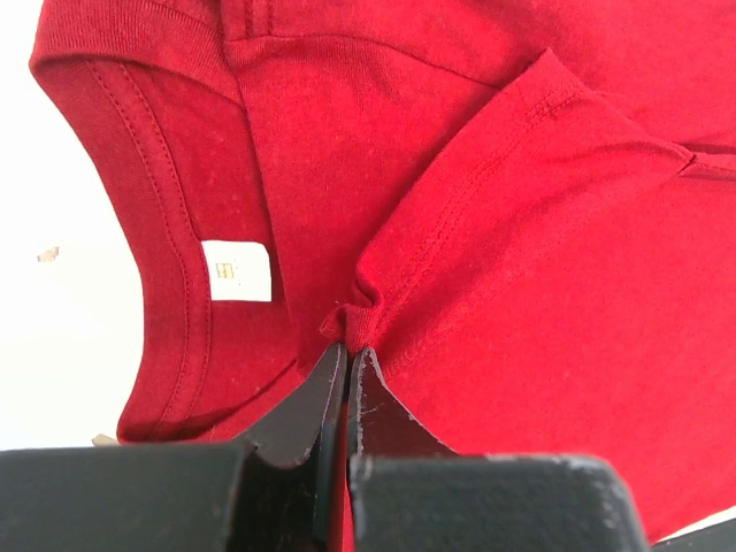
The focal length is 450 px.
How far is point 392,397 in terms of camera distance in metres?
0.098

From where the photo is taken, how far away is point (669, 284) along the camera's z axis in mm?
285

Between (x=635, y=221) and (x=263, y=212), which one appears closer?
(x=263, y=212)

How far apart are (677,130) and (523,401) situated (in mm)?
174

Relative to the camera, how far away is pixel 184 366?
18.8 cm

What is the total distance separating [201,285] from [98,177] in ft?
0.175

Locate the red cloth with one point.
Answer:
(354, 308)

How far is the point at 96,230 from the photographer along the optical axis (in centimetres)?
16.4

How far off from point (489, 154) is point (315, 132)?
7.6 cm

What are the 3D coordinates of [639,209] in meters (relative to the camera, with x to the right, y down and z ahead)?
(0.152, -0.040, 0.255)

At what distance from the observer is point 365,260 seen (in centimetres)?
18.6

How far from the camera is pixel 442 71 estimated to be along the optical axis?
185mm

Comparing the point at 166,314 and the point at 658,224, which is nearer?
the point at 166,314

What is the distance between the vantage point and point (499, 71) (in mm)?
193

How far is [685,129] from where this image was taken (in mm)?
237

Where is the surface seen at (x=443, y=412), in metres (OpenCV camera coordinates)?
(0.038, 0.075, 0.253)

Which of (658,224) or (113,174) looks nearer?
(113,174)

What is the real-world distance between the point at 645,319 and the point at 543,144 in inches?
6.17
